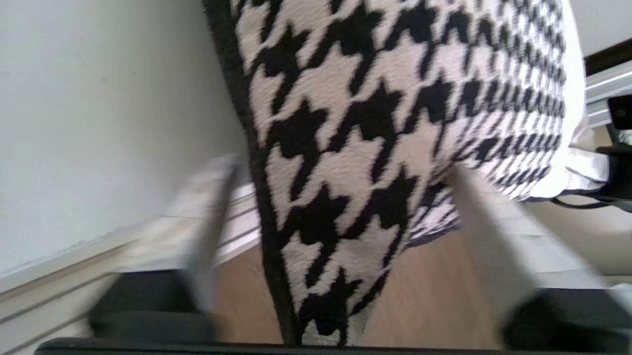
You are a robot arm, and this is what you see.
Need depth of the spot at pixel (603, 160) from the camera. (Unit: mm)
335 mm.
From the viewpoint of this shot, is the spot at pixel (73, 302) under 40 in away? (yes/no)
Yes.
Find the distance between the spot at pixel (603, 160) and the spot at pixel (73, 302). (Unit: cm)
63.0 cm.
